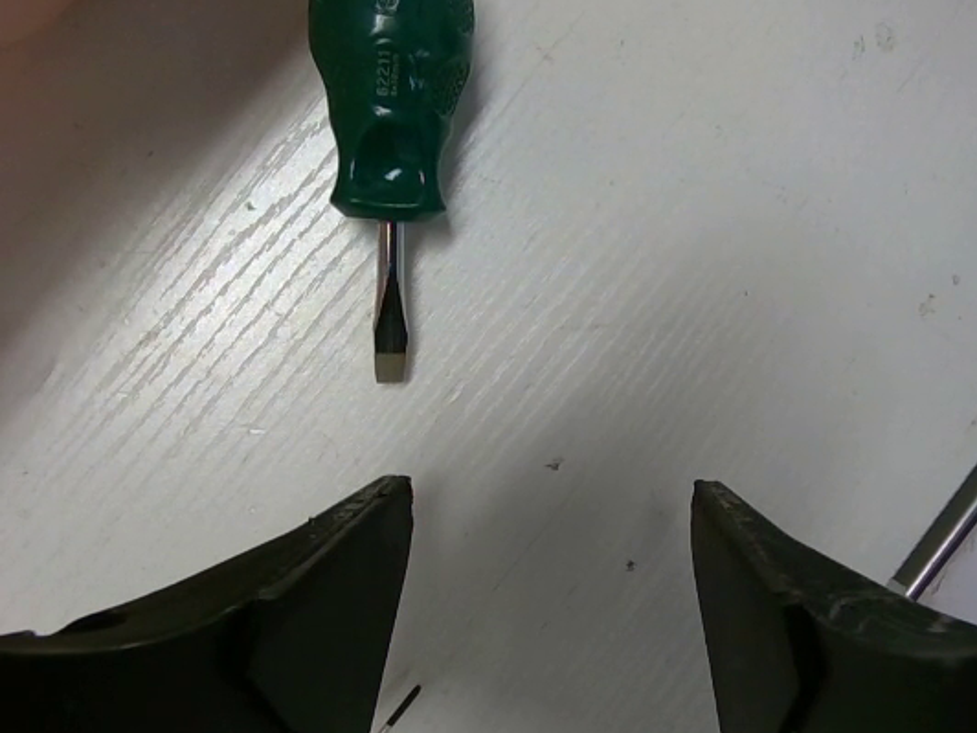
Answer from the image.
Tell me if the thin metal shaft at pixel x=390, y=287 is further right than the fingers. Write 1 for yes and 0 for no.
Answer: 0
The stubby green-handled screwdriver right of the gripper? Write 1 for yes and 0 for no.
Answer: 0
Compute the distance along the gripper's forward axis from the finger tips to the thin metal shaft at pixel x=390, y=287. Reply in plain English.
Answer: Still 4.6cm.
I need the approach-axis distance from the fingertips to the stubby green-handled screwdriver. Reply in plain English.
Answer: Still 6.7cm.
